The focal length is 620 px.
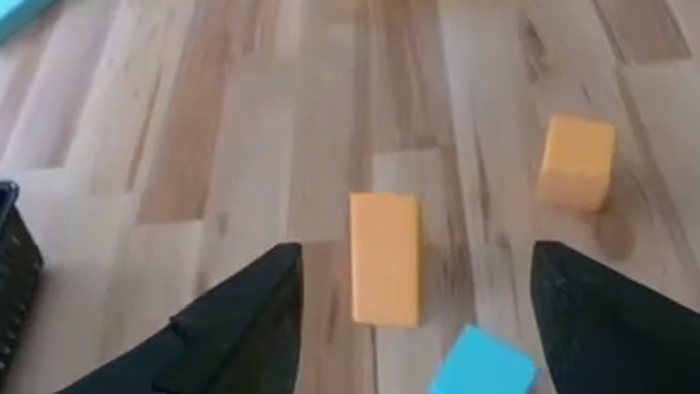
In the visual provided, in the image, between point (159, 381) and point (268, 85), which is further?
point (268, 85)

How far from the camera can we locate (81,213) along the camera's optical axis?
0.34m

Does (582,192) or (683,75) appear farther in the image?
(683,75)

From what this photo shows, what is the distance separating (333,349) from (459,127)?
0.430 feet

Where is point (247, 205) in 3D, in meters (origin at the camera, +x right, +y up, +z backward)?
(-0.052, -0.004, -0.320)

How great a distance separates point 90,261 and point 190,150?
0.255 feet

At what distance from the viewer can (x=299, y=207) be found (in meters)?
0.31

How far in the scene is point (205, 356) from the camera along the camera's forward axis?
6.7 centimetres

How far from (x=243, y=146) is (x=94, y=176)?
86 mm

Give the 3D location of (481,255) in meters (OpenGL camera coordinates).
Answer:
(0.060, -0.026, -0.283)

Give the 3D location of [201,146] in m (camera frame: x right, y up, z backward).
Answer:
(-0.083, 0.029, -0.348)

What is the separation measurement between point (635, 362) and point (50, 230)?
32.5 centimetres

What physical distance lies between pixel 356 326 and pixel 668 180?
0.525ft

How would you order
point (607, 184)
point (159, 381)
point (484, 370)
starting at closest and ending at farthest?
1. point (159, 381)
2. point (484, 370)
3. point (607, 184)

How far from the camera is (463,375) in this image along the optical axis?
0.740ft

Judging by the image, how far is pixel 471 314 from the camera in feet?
0.88

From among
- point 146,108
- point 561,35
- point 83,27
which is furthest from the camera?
point 83,27

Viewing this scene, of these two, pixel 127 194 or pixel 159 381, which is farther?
pixel 127 194

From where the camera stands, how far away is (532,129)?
314 millimetres

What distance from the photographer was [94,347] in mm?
293

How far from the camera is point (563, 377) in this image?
3.66 inches

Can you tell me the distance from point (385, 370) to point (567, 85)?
17.8 centimetres

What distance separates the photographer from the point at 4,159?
37.0 centimetres
